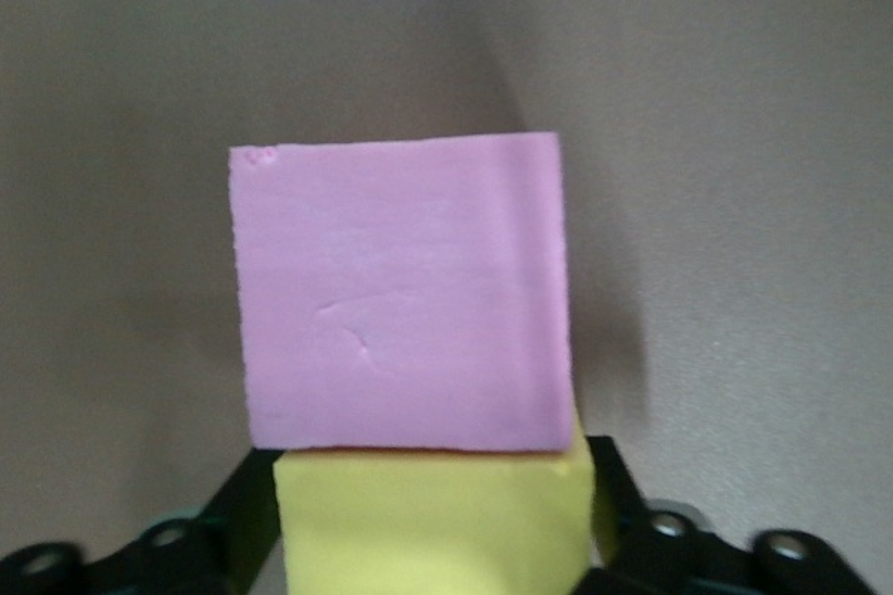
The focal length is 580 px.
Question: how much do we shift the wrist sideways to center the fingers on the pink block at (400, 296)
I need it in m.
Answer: Left by 0.004 m

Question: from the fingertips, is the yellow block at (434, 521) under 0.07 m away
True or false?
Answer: True

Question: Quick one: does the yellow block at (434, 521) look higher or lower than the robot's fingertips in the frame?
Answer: Lower

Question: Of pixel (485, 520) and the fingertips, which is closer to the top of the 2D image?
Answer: The fingertips

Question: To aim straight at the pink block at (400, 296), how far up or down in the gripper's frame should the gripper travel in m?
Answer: Up by 0.055 m

